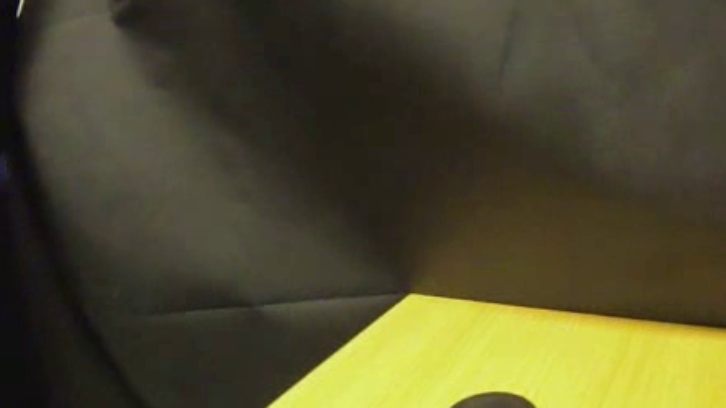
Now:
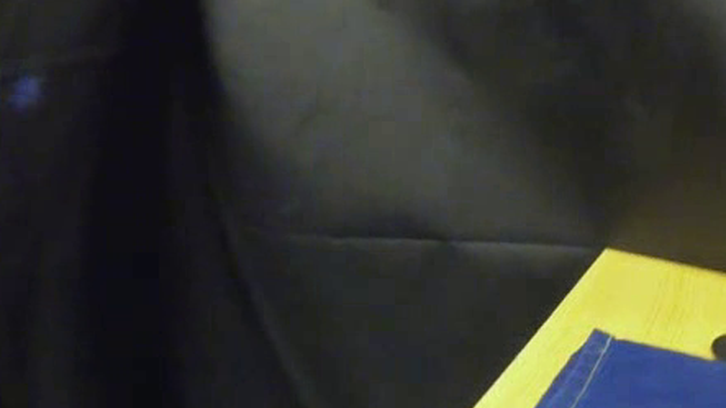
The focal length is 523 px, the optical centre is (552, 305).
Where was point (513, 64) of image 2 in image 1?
[255, 120]
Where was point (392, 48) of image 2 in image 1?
[163, 126]
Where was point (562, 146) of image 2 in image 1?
[318, 195]
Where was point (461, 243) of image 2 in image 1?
[263, 307]
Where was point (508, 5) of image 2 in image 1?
[238, 60]
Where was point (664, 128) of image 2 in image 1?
[403, 155]
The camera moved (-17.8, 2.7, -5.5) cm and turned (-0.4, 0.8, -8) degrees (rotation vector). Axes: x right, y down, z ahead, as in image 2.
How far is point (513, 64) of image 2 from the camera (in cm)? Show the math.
In image 1: (255, 120)
Lens distortion: too large to triangulate
Estimated depth ~ 38.7 cm
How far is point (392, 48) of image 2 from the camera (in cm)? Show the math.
In image 1: (163, 126)
Lens distortion: too large to triangulate
Estimated depth ~ 38.9 cm
